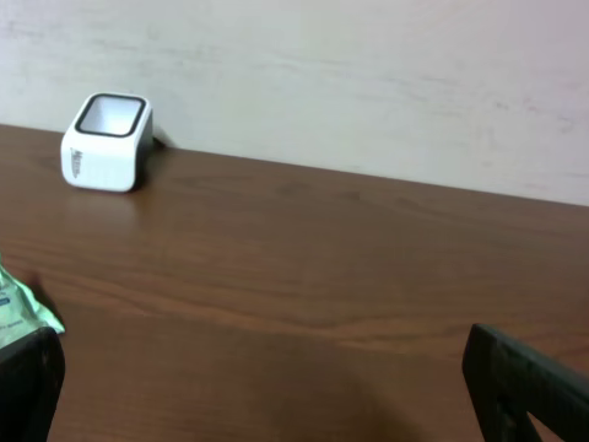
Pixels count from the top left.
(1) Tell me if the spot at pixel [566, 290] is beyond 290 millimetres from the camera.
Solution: Yes.
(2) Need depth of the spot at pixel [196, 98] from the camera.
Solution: 566 millimetres.
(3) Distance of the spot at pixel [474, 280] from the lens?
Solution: 430 millimetres.
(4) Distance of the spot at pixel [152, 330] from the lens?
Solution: 301 millimetres.
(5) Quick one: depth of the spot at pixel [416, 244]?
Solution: 471 millimetres.
